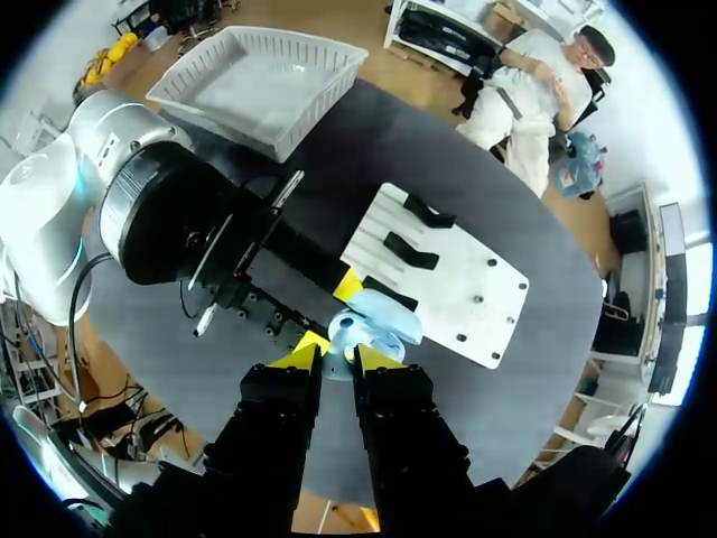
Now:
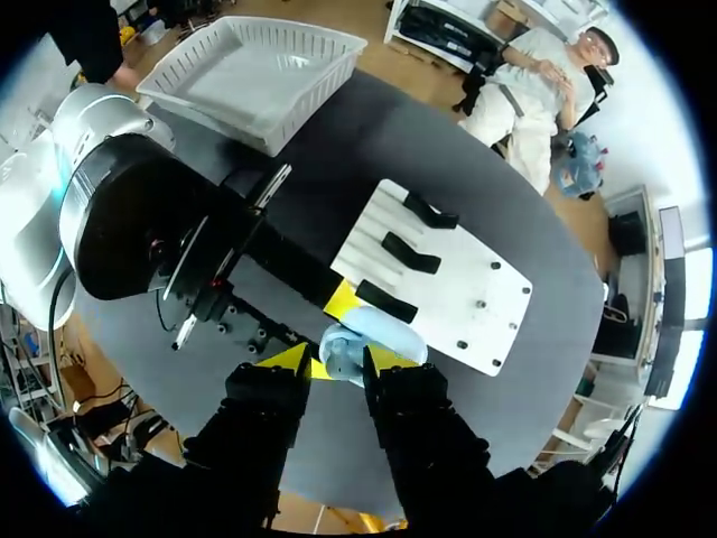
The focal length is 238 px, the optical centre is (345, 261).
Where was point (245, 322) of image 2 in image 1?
[264, 307]
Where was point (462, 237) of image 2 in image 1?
[459, 235]
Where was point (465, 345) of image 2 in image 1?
[464, 338]
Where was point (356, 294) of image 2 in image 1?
[362, 286]
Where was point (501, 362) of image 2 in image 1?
[500, 355]
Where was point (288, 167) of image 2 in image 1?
[301, 173]
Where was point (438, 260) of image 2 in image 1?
[436, 257]
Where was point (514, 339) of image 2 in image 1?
[512, 333]
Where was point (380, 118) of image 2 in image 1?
[381, 125]
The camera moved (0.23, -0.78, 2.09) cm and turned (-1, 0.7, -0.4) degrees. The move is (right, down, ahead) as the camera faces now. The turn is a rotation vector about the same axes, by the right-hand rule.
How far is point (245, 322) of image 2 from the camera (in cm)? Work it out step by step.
Same point in image 1: (264, 307)
Lens distortion: too large to triangulate
Estimated depth ~ 11.8 cm
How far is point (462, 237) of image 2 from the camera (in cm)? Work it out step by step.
Same point in image 1: (459, 235)
Lens distortion: too large to triangulate
Estimated depth ~ 29.3 cm
